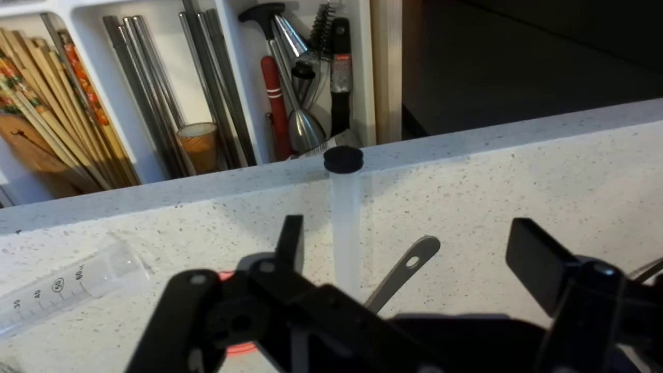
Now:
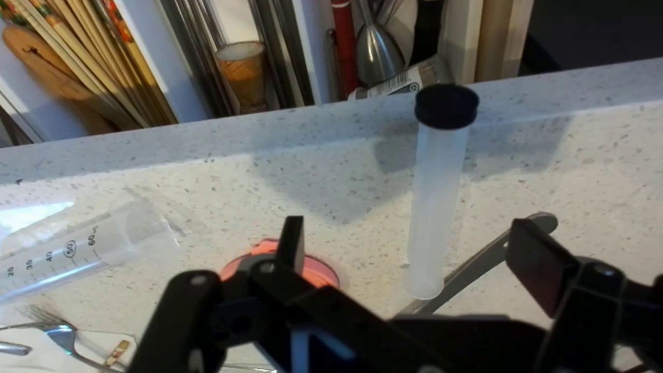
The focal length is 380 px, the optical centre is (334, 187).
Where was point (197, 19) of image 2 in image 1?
[163, 107]
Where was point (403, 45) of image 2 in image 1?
[323, 123]
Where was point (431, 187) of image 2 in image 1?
[343, 219]
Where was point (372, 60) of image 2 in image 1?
[300, 134]
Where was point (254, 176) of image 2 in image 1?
[213, 217]
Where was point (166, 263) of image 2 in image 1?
[134, 301]
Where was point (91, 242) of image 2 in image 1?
[78, 277]
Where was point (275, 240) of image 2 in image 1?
[229, 272]
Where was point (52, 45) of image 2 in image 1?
[37, 128]
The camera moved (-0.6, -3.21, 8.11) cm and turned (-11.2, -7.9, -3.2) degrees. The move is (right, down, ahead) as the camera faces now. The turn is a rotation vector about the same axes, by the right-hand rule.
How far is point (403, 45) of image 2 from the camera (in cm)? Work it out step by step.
In image 1: (323, 123)
Lens distortion: small
Without the rotation = (323, 123) rotated by (11.2, 7.9, 3.2) degrees = (383, 43)
Disparity in x = 383 - 403 = -20 px
Pixels from centre = 383 - 334 = 49 px
Depth = (focal length × move right - pixels from centre × move ahead) / disparity = (380 × (-0.6) - 49 × 8.11) / (-20) = (-228 - 397.39) / (-20) = -625.39 / (-20) = 31.3 cm
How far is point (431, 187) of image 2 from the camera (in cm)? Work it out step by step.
In image 1: (343, 219)
Lens distortion: small
Without the rotation = (343, 219) rotated by (11.2, 7.9, 3.2) degrees = (396, 146)
Disparity in y = 146 - 187 = -41 px
Pixels from centre = 146 - 187 = -41 px
Depth = (focal length × move down - pixels from centre × move ahead) / disparity = (380 × (-3.21) - (-41) × 8.11) / (-41) = (-1219.8 - (-332.51)) / (-41) = -887.29 / (-41) = 21.6 cm
